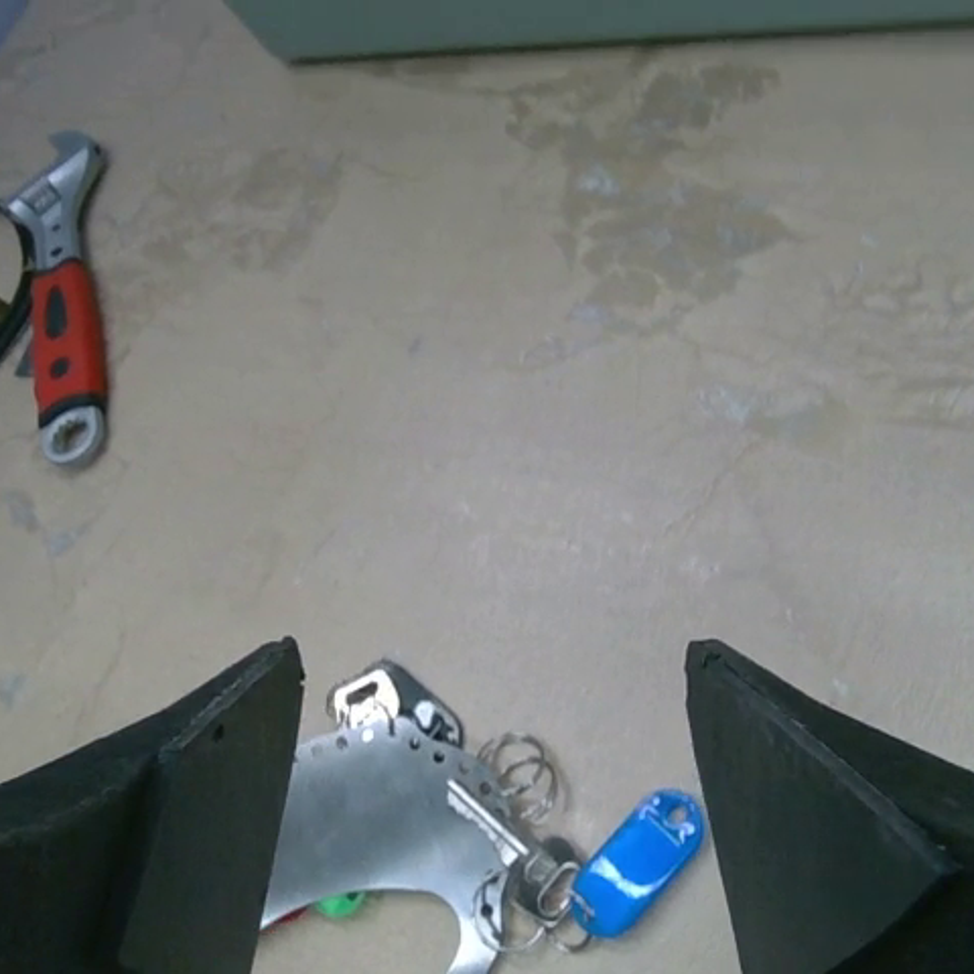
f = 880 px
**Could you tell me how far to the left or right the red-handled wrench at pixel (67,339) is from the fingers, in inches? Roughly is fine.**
left: 9

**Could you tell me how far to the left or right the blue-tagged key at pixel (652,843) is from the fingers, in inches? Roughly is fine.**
right: 2

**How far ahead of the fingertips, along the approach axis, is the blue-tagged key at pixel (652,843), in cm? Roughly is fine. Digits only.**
2

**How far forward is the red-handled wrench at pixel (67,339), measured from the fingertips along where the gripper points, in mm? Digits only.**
288

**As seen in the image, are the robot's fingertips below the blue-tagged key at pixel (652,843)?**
no

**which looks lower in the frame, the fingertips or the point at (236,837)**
the point at (236,837)

